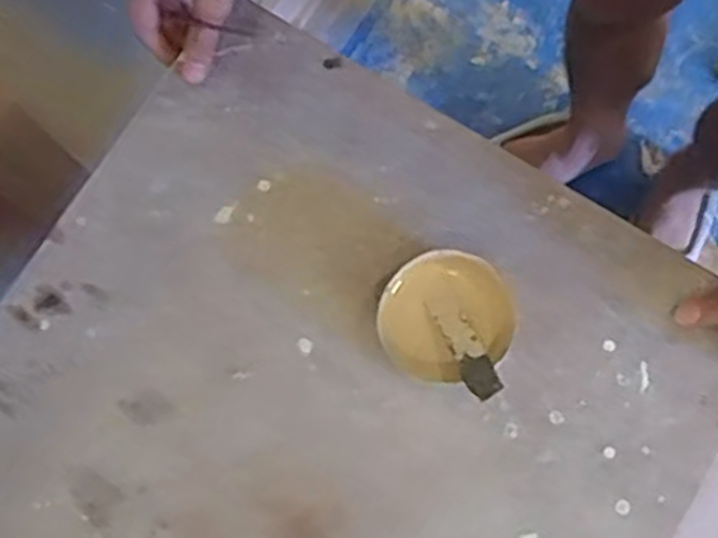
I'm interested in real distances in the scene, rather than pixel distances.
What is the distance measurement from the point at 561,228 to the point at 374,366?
0.160 meters

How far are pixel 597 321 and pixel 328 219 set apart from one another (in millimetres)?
195

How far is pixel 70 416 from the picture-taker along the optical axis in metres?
0.562

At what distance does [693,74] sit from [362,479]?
955 mm

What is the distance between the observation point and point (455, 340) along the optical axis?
1.774 ft

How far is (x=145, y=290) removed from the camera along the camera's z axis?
22.78 inches

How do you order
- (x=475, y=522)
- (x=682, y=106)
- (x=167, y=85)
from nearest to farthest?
(x=475, y=522), (x=167, y=85), (x=682, y=106)

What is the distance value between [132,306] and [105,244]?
0.151 ft

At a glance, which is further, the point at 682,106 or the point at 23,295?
the point at 682,106

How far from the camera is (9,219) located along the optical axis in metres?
0.854

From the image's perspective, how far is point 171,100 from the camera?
606mm

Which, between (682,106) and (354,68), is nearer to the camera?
(354,68)

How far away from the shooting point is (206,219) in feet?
1.928

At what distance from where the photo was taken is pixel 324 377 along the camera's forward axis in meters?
0.571

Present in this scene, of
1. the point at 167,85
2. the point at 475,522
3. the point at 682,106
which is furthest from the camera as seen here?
the point at 682,106

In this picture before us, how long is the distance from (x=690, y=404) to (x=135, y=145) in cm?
41.2

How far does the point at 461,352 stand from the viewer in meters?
0.538

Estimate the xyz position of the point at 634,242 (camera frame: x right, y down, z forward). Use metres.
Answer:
(0.190, -0.018, 0.587)

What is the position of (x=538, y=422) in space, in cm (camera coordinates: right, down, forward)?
(11.8, 10.1, 56.1)

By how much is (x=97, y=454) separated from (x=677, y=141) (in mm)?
961

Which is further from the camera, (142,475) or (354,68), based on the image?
(354,68)

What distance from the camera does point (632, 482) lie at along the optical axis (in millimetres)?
554

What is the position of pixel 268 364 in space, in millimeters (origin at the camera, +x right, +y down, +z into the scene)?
(-59, 63, 569)
